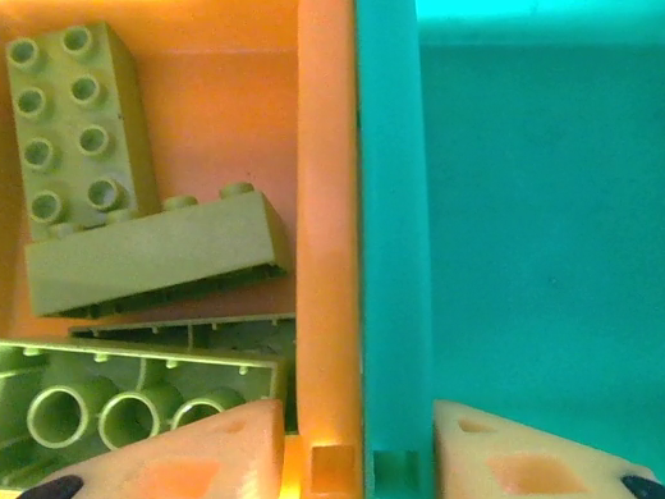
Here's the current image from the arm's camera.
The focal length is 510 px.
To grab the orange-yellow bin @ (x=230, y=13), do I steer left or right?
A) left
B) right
A)
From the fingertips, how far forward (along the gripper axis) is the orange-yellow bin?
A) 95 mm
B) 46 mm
A)
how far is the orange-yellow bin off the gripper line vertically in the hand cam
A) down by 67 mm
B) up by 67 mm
B)
